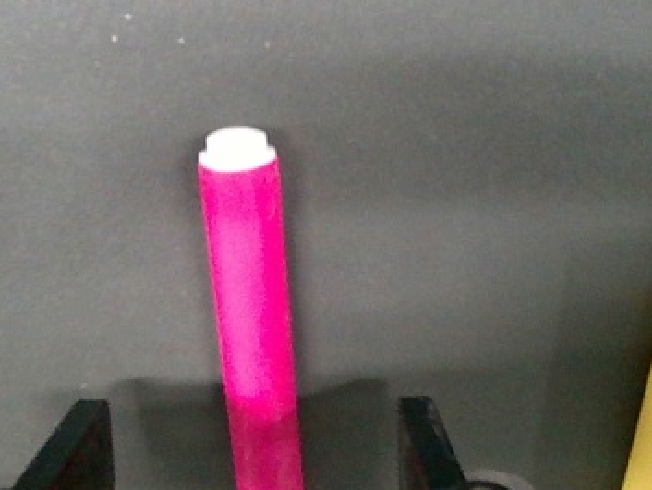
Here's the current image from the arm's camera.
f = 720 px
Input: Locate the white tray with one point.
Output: There isn't a white tray in this view.
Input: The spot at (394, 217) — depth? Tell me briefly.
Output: About 0.158 m from the camera.
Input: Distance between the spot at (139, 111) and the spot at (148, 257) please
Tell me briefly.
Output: It's about 0.033 m.
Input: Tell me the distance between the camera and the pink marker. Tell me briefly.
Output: The pink marker sits about 0.154 m away.
